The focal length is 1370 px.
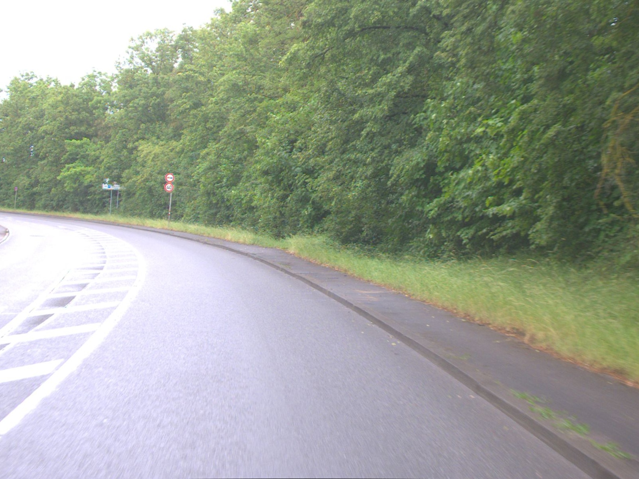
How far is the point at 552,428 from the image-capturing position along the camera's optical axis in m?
9.51

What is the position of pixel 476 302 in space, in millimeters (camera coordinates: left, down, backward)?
(-2288, 916, -19981)

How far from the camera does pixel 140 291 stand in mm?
26189

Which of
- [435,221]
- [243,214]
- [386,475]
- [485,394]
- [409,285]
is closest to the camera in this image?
[386,475]

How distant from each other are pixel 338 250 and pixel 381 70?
5.88 meters

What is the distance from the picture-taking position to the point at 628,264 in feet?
79.2

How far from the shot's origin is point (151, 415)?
406 inches

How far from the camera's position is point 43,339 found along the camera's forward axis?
53.6 ft

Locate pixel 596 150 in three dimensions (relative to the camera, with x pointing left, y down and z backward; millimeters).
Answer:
(-5358, -1709, -26613)

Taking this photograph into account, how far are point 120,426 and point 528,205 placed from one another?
1870cm

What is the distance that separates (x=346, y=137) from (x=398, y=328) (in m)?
23.3

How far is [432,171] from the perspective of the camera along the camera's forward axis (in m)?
34.5

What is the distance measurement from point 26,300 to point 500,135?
13277mm

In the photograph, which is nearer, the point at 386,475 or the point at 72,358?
the point at 386,475

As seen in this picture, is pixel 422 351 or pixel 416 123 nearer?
pixel 422 351

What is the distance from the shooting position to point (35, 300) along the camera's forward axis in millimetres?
22950

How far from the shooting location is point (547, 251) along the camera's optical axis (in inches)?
1173

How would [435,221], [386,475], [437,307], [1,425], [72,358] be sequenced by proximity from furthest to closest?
[435,221] > [437,307] > [72,358] > [1,425] > [386,475]

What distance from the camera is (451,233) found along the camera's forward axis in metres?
35.5

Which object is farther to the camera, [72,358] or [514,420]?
[72,358]

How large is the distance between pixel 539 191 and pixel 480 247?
24.5 feet

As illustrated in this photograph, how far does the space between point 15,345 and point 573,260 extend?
15.3m

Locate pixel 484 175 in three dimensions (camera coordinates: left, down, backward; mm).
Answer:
(-3743, -1454, -31062)
